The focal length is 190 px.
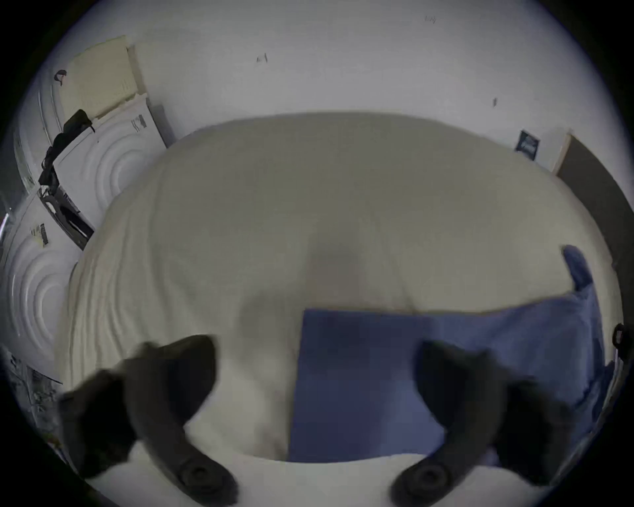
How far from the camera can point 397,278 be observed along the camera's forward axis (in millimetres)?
154

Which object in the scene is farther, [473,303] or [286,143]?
[286,143]

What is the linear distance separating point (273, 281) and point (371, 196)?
15.6cm

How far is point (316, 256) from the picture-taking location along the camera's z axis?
175mm

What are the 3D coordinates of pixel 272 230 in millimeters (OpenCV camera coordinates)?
(-50, -26, 202)

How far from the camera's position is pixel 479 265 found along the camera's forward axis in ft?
0.491

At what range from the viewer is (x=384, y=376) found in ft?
0.360

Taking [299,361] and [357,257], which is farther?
[357,257]

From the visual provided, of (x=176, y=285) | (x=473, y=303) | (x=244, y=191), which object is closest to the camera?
(x=473, y=303)

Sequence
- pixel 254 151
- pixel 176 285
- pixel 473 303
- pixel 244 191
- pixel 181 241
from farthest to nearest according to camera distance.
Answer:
pixel 254 151 → pixel 244 191 → pixel 181 241 → pixel 176 285 → pixel 473 303

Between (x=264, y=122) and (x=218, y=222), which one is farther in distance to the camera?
(x=264, y=122)

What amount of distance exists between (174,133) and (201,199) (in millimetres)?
957

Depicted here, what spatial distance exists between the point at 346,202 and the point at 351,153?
0.145 metres

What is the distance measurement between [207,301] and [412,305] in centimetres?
18.5

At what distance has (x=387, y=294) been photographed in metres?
0.147

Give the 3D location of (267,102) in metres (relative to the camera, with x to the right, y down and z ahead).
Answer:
(-0.208, -0.633, 0.593)

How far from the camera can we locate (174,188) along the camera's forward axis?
0.311 meters

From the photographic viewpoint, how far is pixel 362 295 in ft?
0.486

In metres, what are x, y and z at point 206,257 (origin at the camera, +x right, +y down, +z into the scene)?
(-0.127, 0.003, 0.190)

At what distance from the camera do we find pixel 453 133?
41.9 centimetres

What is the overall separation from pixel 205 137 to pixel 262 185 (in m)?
0.551

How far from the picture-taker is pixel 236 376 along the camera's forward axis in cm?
11.7

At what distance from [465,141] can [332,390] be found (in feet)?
2.197
